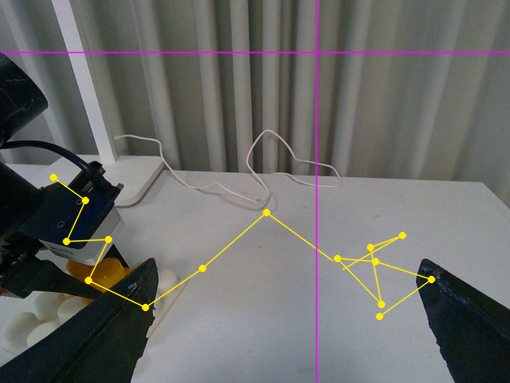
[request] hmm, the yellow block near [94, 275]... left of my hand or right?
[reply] left
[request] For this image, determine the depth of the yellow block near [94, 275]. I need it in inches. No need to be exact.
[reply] 11 inches
